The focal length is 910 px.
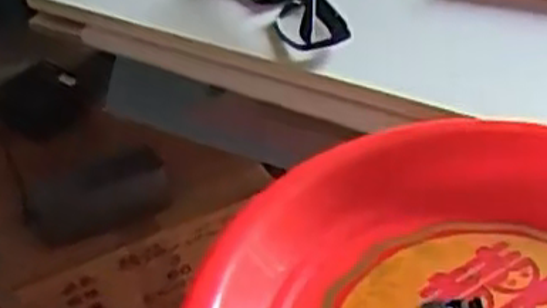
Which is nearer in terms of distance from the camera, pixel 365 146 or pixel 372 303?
pixel 372 303

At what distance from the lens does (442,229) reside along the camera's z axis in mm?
449

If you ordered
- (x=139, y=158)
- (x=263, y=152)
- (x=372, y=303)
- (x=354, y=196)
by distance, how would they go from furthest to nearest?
1. (x=139, y=158)
2. (x=263, y=152)
3. (x=354, y=196)
4. (x=372, y=303)

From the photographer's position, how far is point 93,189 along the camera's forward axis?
0.980m

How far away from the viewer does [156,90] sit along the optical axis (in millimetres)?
697

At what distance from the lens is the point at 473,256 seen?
42.5cm

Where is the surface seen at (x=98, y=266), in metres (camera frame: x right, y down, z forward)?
(-0.168, 0.108, 0.882)

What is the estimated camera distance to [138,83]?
0.701 metres

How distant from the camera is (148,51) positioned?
1.969ft

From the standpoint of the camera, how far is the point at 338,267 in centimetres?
43.8

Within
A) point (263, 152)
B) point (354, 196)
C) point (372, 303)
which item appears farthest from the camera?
point (263, 152)

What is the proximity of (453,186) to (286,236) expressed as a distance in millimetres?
87

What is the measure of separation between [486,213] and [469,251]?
0.086 feet

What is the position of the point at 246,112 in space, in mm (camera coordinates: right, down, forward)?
(-19, -30, 652)

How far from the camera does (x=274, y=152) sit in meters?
0.666

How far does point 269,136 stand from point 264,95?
0.106 m

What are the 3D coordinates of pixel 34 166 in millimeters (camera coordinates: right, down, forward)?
(-271, 14, 1044)

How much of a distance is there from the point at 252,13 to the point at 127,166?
419 mm

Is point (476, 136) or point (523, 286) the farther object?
point (476, 136)

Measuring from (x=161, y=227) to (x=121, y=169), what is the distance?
0.130 metres

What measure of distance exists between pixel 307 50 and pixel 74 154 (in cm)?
56.4

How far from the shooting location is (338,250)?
1.455 ft

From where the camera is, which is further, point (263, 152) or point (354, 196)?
point (263, 152)
